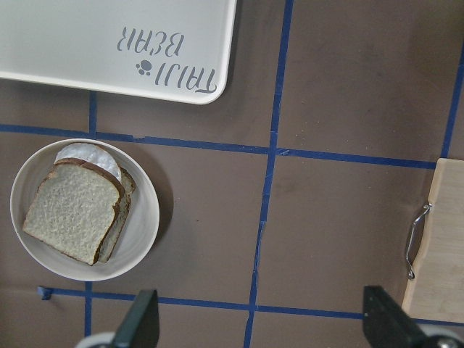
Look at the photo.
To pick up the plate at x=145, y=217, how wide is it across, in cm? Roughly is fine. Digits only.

20

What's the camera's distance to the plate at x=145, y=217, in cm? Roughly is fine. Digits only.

47

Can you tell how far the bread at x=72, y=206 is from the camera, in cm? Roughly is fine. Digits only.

43

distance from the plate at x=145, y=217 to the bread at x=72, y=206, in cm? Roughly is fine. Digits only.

9

